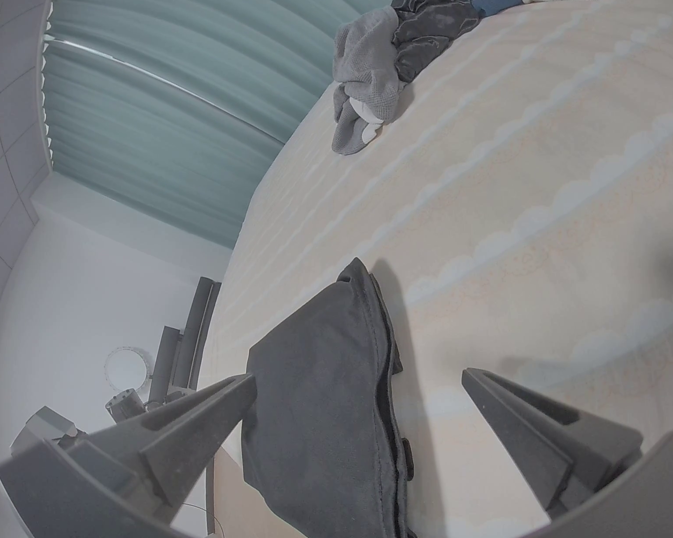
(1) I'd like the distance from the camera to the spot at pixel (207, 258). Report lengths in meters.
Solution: about 2.450 m
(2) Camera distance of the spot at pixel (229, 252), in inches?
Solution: about 103.6 in
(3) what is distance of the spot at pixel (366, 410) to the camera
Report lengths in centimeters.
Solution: about 13.8 cm
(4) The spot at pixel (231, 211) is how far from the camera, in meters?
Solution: about 2.145 m
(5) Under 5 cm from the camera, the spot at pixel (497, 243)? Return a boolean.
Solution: false
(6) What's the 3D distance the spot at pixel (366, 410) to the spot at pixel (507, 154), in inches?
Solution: about 8.1 in
